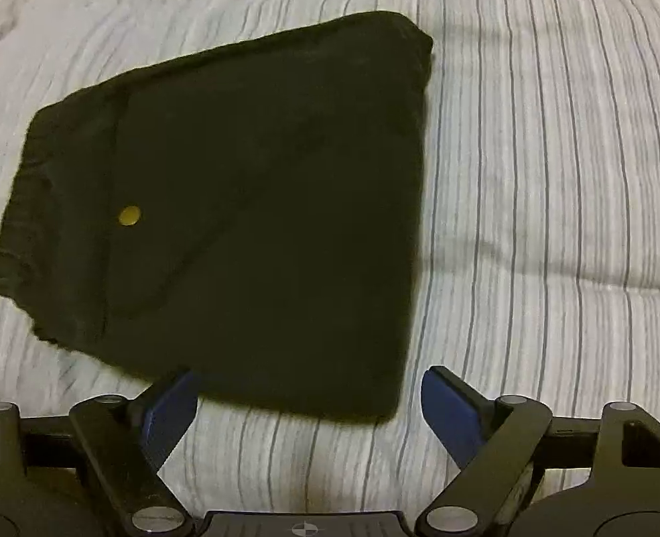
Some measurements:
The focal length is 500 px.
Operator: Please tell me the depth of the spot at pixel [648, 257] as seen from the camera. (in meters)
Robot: approx. 0.247 m
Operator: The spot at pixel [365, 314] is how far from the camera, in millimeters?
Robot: approx. 260 mm
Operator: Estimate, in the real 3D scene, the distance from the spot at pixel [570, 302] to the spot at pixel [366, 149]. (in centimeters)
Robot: approx. 14.3 cm
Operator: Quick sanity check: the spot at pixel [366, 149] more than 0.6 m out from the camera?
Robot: no
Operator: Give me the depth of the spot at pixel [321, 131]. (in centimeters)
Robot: approx. 28.9 cm
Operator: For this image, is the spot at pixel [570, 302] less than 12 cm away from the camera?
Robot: no
